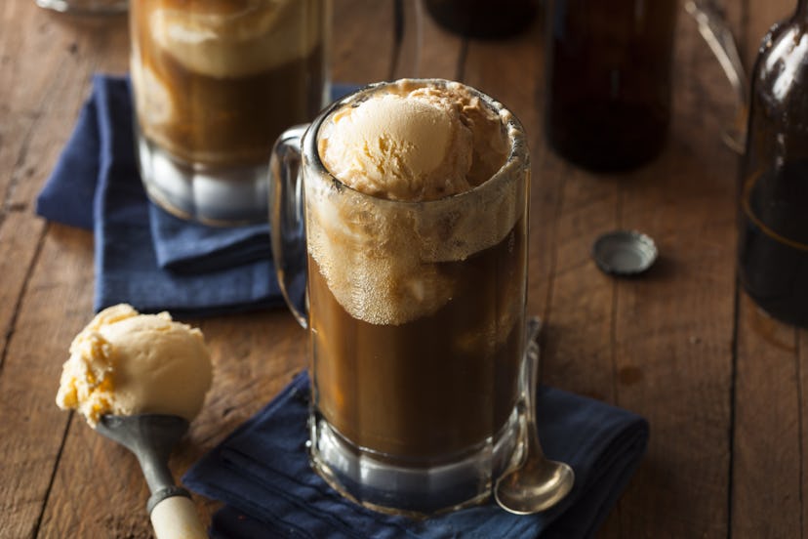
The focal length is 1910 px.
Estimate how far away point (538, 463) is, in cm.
74.3
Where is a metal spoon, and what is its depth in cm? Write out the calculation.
Position in the image: (533, 465)
Edges: (533, 318), (533, 512)
Size in the image = 512 - 318 = 194 px
True size ≈ 7.5 cm
Depth = focal length * true size / size in the image = 1910 * 7.5 / 194 = 73.8 cm
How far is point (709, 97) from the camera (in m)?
0.97
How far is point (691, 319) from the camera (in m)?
0.83
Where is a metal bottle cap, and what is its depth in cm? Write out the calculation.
Position in the image: (624, 252)
Edges: (592, 252), (656, 253)
Size in the image = sqrt((656 - 592)^2 + (253 - 252)^2) = 64 px
True size ≈ 2.9 cm
Depth = focal length * true size / size in the image = 1910 * 2.9 / 64 = 86.5 cm
